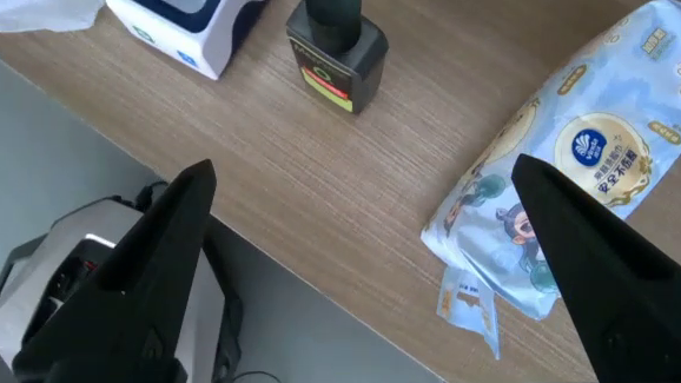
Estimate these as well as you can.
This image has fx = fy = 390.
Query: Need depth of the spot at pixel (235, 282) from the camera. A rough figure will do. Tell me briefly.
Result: The spot at pixel (235, 282) sits 107 cm from the camera.
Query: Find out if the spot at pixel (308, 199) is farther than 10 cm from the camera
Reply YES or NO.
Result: YES.
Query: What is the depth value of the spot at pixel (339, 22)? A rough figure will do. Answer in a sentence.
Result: The spot at pixel (339, 22) is at a depth of 21 cm.
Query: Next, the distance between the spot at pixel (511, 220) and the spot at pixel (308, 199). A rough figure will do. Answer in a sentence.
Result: The Euclidean distance from the spot at pixel (511, 220) to the spot at pixel (308, 199) measures 17 cm.
